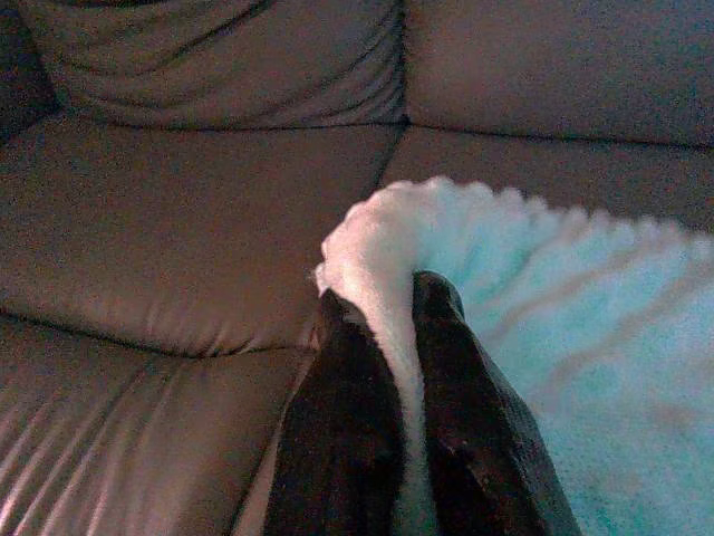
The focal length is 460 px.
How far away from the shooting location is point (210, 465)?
310 millimetres

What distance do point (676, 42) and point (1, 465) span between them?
0.619 m

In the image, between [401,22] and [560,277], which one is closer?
[560,277]

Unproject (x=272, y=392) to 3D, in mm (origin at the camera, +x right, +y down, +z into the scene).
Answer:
(-67, 94, 341)

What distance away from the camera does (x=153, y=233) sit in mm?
465

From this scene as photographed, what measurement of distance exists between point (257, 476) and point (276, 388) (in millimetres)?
63

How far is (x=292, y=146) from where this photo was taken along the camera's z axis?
0.506 meters

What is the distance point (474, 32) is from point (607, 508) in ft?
1.456

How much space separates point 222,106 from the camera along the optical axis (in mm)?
525

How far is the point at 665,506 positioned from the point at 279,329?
1.072 ft

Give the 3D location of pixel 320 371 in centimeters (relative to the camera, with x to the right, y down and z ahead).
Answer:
(-0.6, 1.5, 6.7)

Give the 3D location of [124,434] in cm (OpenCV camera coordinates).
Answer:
(-17.8, 12.5, 33.9)

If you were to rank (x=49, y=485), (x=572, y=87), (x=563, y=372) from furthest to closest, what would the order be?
(x=572, y=87), (x=49, y=485), (x=563, y=372)

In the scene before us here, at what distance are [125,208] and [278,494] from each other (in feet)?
1.687

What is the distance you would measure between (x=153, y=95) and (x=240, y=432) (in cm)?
42.6

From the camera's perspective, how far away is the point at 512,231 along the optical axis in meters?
0.123

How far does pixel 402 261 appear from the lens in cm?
9.3

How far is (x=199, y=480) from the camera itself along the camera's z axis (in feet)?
0.998

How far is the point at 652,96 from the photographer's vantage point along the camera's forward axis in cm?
38.4

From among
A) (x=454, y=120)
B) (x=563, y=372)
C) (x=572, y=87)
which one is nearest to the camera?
(x=563, y=372)

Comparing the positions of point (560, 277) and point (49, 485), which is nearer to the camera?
point (560, 277)

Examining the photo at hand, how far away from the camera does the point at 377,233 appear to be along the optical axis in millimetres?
97

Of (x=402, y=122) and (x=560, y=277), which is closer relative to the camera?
(x=560, y=277)
